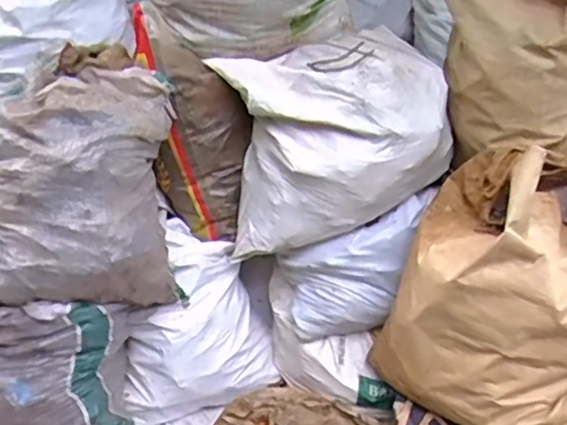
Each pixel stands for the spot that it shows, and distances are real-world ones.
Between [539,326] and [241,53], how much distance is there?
66.0cm

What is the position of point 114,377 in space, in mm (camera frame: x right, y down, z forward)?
(-319, 313, 1151)

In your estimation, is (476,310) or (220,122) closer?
(476,310)

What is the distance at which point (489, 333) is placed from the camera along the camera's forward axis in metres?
0.82

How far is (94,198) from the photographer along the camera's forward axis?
2.957ft

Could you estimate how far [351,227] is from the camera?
1043 mm

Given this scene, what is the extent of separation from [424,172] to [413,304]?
0.766 ft

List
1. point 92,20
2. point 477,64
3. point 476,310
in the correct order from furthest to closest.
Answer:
1. point 92,20
2. point 477,64
3. point 476,310

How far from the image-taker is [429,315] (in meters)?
0.86

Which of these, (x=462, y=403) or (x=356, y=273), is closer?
(x=462, y=403)

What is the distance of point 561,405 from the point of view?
84.9cm

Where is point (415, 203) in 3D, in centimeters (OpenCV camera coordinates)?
(23.3, -1.6, 106.0)

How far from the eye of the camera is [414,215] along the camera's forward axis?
3.446 ft

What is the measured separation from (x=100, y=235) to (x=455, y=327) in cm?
53.4

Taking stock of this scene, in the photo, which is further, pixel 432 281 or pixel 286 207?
pixel 286 207

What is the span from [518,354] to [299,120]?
18.55 inches

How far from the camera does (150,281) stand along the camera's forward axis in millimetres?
974

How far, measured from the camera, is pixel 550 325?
77.6 centimetres

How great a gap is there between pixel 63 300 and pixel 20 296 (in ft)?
0.20

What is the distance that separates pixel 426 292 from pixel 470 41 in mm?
402

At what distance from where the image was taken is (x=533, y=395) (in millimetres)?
837

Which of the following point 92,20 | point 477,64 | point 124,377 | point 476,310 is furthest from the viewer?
point 124,377

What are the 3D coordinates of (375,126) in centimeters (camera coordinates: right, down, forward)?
(14.4, -13.5, 94.8)
